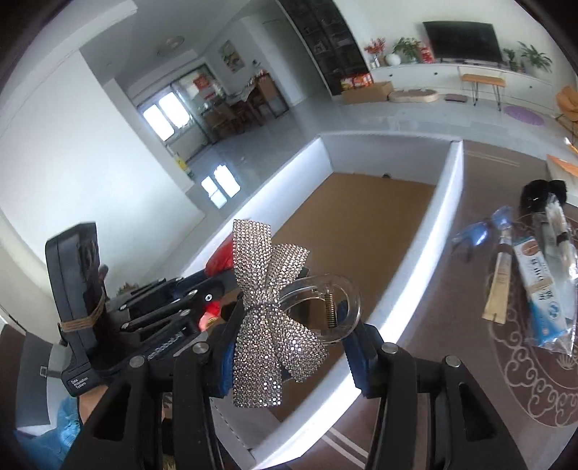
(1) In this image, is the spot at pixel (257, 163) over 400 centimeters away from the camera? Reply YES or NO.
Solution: NO
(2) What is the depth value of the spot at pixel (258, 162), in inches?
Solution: 97.9 inches.
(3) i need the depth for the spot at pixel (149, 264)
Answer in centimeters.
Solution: The spot at pixel (149, 264) sits about 186.0 centimeters away.
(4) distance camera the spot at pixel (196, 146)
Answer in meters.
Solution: It's roughly 4.367 meters from the lens.
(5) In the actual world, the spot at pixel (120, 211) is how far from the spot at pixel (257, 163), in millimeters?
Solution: About 1622 millimeters apart.
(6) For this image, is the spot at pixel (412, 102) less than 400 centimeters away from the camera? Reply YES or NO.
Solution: YES
